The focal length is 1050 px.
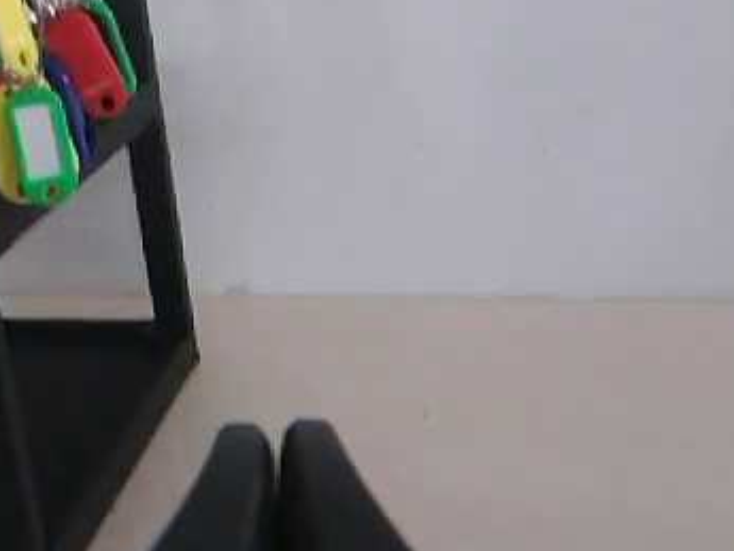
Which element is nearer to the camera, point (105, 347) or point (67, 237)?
point (105, 347)

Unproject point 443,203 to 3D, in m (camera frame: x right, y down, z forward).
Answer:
(0.050, -0.048, 0.690)

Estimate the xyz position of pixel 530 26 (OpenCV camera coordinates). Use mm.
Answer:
(98, -149, 632)

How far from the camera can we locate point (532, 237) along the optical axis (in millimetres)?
690

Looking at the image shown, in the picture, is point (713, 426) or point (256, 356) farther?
point (256, 356)

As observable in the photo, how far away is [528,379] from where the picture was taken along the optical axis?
614 mm

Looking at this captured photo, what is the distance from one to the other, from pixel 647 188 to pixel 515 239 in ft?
0.286

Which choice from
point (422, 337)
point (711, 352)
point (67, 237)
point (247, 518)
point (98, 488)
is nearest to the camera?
point (247, 518)

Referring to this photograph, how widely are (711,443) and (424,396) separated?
15.1 cm

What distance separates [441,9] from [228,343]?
0.252 meters

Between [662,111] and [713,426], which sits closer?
[713,426]

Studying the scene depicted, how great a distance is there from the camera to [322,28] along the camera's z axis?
0.653m

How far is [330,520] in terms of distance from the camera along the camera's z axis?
0.306 ft

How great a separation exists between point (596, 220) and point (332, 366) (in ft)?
0.631

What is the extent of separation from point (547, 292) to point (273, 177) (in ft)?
0.647

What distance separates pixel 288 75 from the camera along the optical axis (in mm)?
670

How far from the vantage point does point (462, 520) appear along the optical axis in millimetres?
502

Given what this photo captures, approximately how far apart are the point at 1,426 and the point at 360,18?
1.127ft

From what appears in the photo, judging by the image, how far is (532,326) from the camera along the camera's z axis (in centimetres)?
67.4

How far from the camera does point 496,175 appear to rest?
0.676 meters

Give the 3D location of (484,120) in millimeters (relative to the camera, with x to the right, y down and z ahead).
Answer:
(73, -98, 661)

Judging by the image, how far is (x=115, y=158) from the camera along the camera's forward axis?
0.715 meters

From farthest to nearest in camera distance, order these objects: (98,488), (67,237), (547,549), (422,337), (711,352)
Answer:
1. (67,237)
2. (422,337)
3. (711,352)
4. (98,488)
5. (547,549)
